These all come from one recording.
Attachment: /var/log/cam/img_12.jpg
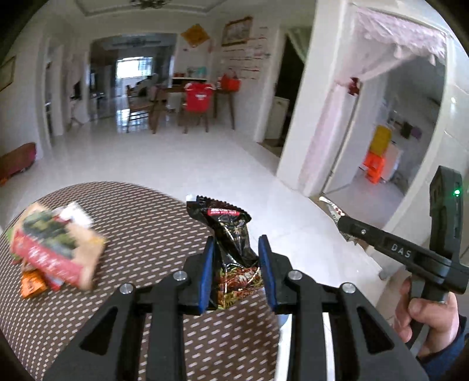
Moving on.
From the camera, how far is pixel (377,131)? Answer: 245 cm.
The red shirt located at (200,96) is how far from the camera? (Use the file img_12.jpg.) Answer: 250 cm.
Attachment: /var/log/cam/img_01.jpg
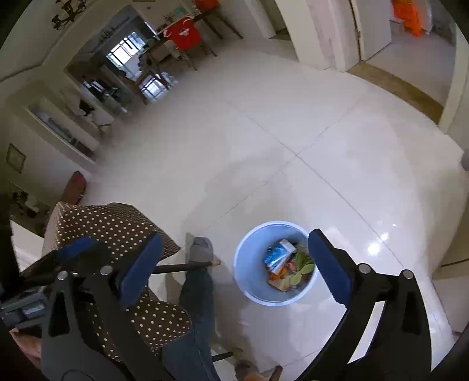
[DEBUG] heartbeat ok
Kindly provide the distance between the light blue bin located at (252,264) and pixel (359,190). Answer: 59 cm.
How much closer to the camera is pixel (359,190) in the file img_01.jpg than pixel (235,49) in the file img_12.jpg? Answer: 205 cm.
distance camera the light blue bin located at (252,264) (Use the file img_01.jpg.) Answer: 66 cm.
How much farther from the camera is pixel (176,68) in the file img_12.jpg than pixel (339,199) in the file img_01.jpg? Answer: 282 cm.
